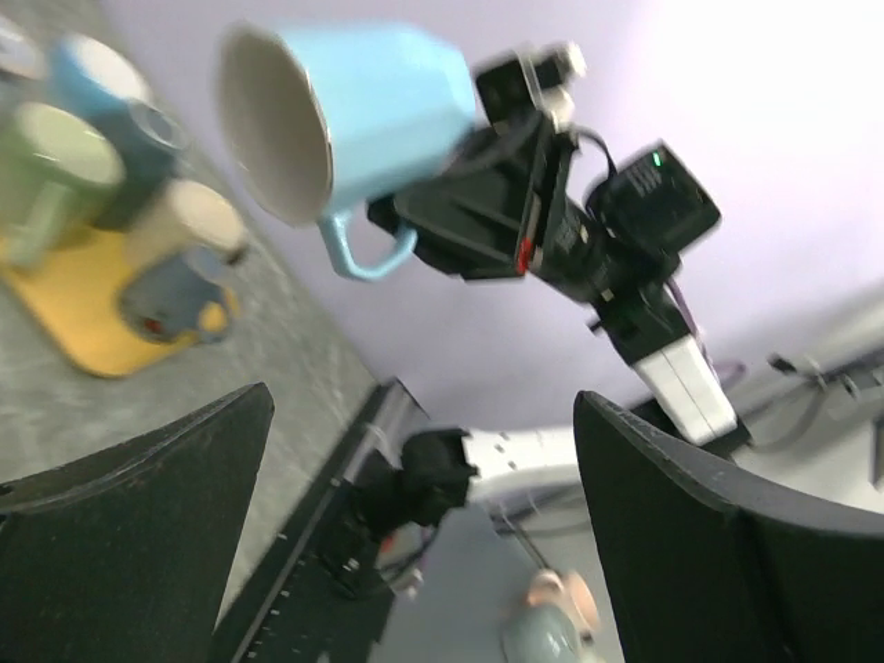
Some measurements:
Hey, if I nudge the gripper 0.09 m forward, are the fingertips going to end up past the yellow tray at x=69, y=293? (Y/N) -> N
Measured from the camera's view, what's the offset of the yellow tray at x=69, y=293 from the blue-grey mug at x=163, y=303 in left/right, up/down and forward/back? Answer in m. Use signs: + is right and up and forward. -> (-0.069, 0.007, -0.024)
In the camera view, which horizontal direction from the gripper is the white cup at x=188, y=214 in? -> left
